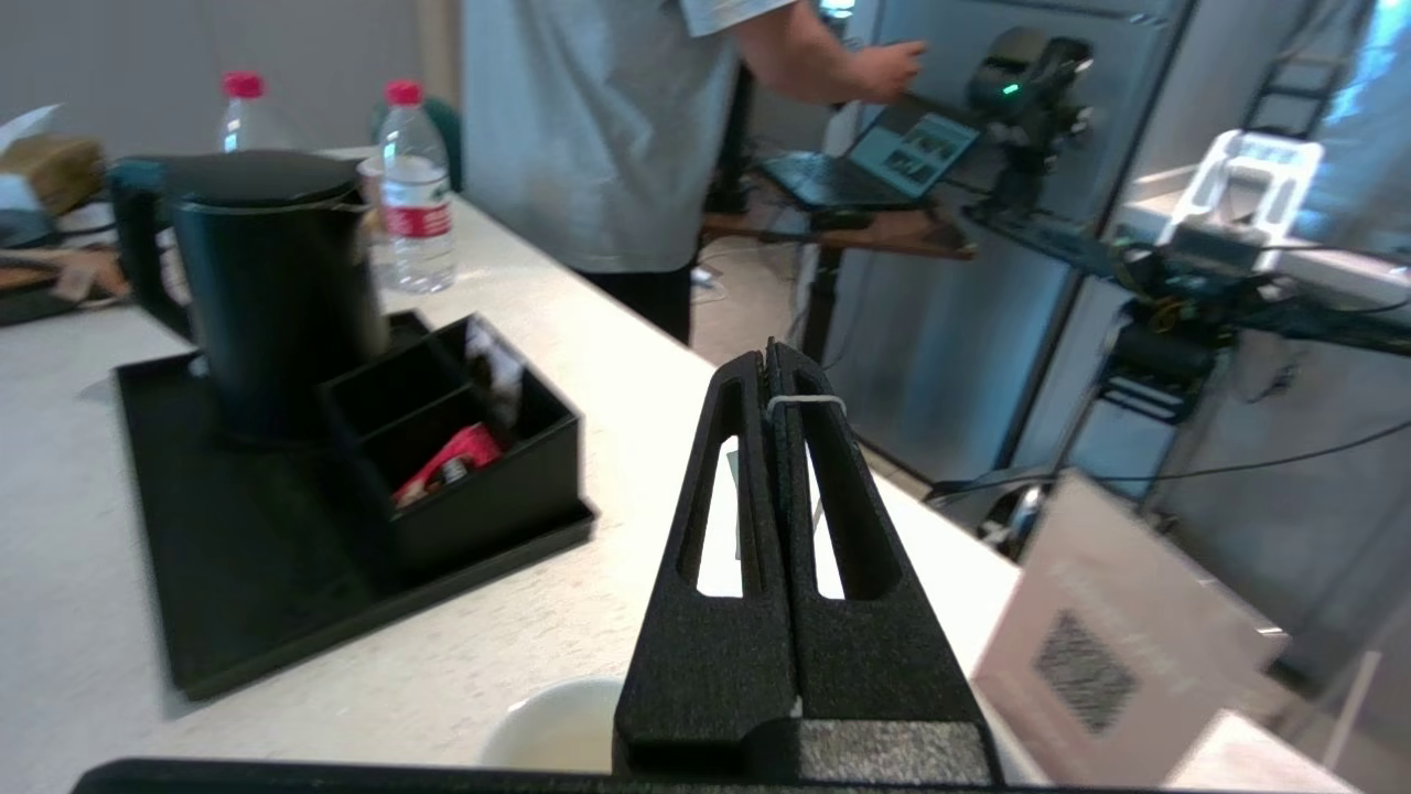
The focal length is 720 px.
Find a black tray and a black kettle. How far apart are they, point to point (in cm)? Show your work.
Black tray: at (277, 580), depth ≈ 43.1 cm
Black kettle: at (287, 323), depth ≈ 49.5 cm
Difference in the image plane ≈ 16.6 cm
Depth difference = 49.5 - 43.1 = 6.4 cm
Straight-line distance = √(difference in the image plane² + depth difference²) = √(16.6² + 6.4²) = 17.8 cm
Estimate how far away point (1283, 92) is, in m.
1.091
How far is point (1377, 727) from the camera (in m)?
1.266
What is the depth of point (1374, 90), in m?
1.308
